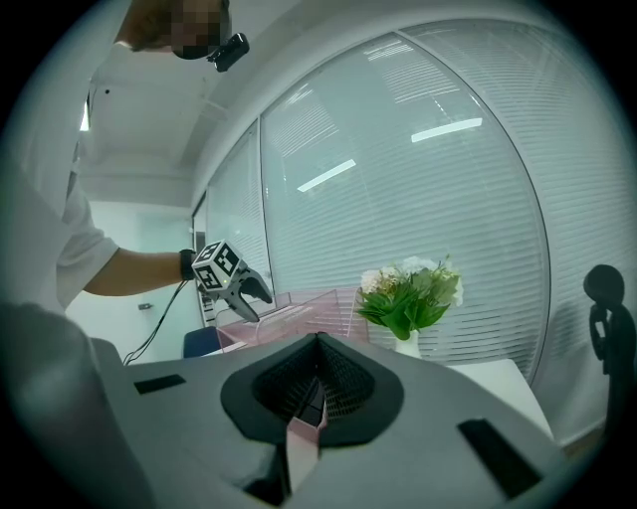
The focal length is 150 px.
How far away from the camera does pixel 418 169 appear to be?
0.388 metres

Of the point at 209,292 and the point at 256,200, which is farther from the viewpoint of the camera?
the point at 256,200

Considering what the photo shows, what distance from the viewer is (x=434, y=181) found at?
36.4cm

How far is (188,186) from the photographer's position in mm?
2076

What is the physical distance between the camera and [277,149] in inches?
30.57

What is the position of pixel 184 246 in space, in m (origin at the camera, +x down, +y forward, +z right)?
(-0.117, 1.901, -2.116)

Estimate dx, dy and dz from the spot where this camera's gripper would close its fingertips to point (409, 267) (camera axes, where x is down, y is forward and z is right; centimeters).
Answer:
(-2.3, 17.8, 19.6)

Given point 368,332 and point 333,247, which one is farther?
point 333,247

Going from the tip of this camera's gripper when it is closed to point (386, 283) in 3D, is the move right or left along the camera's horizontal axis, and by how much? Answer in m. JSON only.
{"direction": "right", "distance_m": 0.169}

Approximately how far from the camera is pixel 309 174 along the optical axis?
636mm

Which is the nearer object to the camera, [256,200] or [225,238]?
[256,200]

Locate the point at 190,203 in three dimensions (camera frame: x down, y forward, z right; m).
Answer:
(-0.875, 2.071, -2.231)

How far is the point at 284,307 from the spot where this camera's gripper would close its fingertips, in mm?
503

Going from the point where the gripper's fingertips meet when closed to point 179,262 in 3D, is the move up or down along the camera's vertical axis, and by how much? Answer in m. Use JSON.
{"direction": "up", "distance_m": 0.030}

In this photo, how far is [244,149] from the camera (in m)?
1.040

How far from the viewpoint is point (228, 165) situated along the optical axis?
122.3cm

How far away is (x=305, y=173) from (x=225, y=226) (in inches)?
35.59

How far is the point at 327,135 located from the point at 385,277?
650mm

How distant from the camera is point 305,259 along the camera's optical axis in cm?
64.2

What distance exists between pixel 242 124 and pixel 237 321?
5.521 ft

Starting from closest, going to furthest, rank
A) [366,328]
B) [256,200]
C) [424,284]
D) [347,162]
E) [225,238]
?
1. [424,284]
2. [366,328]
3. [347,162]
4. [256,200]
5. [225,238]

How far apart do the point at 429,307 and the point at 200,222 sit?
284.1 cm

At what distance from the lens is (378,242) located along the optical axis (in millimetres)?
469

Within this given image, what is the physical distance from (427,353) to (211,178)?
231.8 cm

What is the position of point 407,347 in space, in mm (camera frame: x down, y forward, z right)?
(207, 270, 195)

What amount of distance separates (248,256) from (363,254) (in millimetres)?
736

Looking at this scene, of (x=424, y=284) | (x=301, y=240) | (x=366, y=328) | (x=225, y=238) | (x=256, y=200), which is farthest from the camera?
(x=225, y=238)
